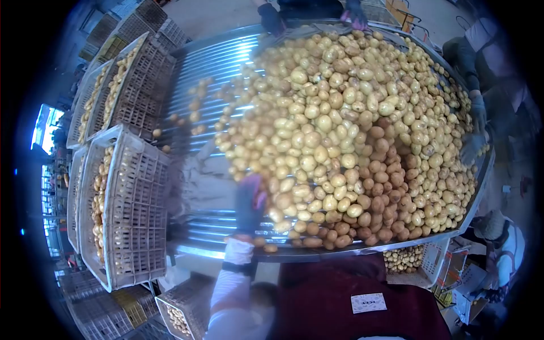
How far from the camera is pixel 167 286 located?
4.802ft

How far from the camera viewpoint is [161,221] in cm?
52.5

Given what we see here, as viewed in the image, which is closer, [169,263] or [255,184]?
[255,184]

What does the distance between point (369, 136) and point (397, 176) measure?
0.151 metres

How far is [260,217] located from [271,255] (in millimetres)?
130

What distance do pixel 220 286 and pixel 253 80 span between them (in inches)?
26.27

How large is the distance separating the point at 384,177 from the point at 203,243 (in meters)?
0.651

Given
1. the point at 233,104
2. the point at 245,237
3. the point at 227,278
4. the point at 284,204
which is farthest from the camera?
the point at 233,104

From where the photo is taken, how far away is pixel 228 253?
0.401 metres

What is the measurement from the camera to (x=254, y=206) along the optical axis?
454 millimetres

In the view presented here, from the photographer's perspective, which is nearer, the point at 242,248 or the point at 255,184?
the point at 242,248

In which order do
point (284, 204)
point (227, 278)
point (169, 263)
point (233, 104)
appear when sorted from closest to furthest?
point (227, 278) → point (284, 204) → point (233, 104) → point (169, 263)

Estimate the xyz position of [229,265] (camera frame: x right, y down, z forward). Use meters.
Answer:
(-0.132, 0.231, 0.381)

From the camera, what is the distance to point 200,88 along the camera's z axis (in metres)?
0.594

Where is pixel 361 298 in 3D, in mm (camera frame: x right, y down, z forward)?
(143, 224, 229)

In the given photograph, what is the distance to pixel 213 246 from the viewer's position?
1.843 feet

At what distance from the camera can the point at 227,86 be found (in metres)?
0.578

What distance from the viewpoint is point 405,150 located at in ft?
1.495

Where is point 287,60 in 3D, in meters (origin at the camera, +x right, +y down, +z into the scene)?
(0.018, -0.380, 0.489)

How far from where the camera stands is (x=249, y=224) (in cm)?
44.1

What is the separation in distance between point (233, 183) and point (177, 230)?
0.304 meters

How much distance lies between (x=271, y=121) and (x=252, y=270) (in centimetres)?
43.1
